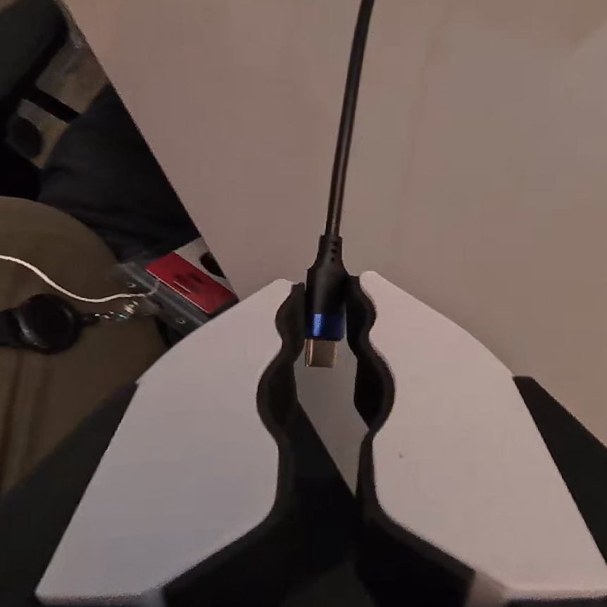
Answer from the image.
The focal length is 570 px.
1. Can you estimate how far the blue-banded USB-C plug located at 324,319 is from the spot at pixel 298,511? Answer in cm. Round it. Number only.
17
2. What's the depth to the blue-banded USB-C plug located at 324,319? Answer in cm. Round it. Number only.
14
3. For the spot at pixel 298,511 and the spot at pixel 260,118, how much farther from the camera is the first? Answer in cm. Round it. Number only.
4
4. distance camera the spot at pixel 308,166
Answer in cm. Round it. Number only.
22
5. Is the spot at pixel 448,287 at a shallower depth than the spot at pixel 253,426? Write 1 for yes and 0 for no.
0
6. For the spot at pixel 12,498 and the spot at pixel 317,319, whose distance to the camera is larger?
spot at pixel 317,319
